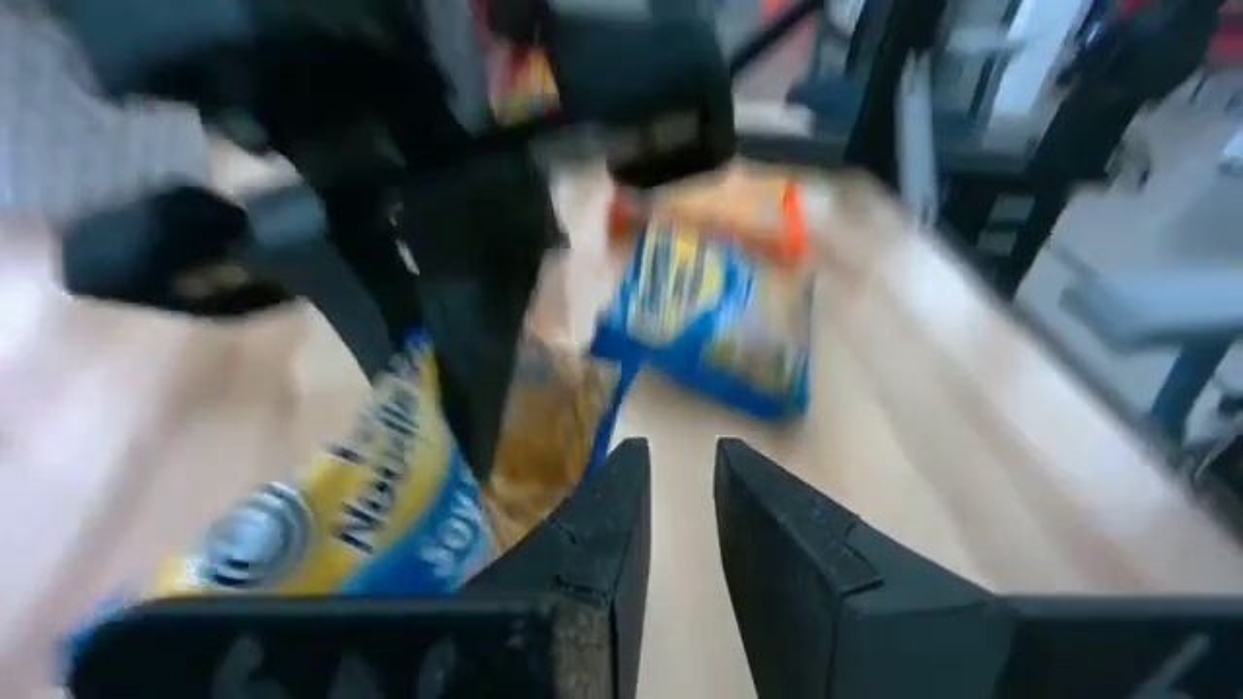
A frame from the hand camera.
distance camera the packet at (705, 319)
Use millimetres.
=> Roughly 329 mm
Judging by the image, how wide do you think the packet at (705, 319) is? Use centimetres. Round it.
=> Roughly 11 cm
